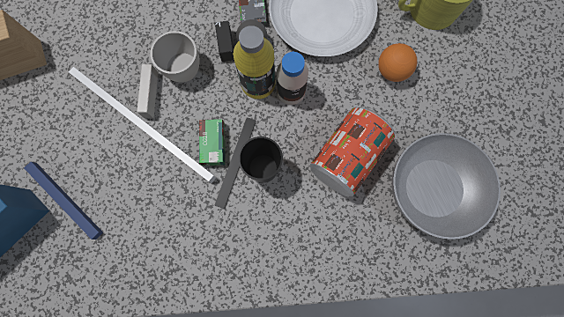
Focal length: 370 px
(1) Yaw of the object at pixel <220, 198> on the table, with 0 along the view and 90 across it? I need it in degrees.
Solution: 18 deg
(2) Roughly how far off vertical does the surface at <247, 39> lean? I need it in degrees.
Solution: 90 deg
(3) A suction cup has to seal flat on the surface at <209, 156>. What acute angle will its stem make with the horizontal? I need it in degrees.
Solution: 90 deg
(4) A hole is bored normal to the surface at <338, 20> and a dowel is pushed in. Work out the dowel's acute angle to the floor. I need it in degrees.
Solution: 90 deg
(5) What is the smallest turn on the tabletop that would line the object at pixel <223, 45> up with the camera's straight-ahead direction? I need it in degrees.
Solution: 10 deg
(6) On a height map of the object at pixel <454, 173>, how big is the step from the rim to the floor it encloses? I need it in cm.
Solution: 4.1 cm
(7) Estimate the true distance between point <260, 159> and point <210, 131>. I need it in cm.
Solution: 8.5 cm
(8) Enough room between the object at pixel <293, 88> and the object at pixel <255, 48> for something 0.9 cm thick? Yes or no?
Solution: no
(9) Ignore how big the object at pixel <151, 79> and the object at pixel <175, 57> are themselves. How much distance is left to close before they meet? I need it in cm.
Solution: 0.7 cm
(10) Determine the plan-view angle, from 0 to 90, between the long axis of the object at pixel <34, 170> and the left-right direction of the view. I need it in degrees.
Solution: 43 deg
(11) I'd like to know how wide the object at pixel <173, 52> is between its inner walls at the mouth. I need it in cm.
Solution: 6.1 cm
